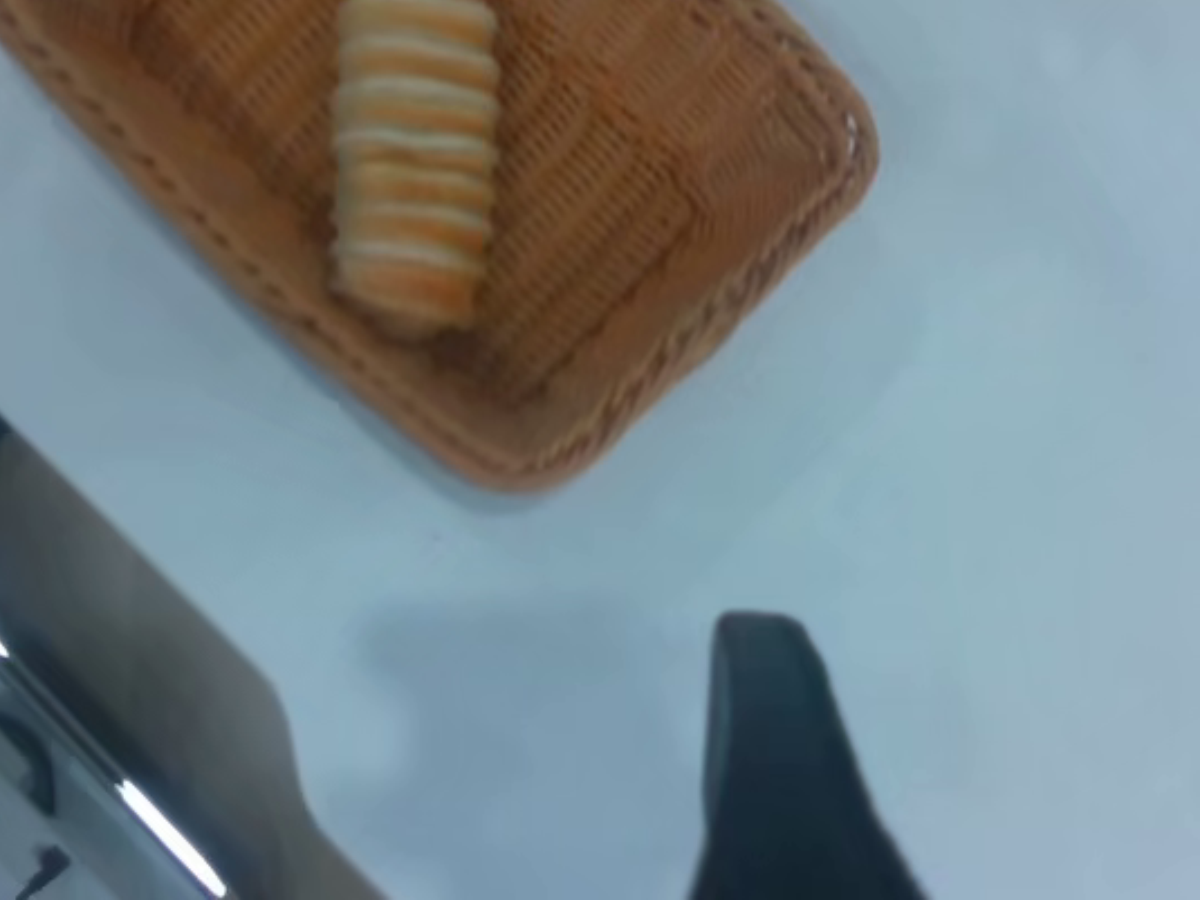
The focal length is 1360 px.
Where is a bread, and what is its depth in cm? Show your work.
Position in the image: (416, 104)
Edge pixels: (335, 148), (494, 148)
Span in pixels = 494 - 335 = 159 px
True span: about 6.0 cm
Distance = focal length * true span / span in pixels = 1360 * 6.0 / 159 = 51.3 cm
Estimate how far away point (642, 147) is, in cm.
55.7
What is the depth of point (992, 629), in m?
0.549
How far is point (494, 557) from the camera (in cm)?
54.1
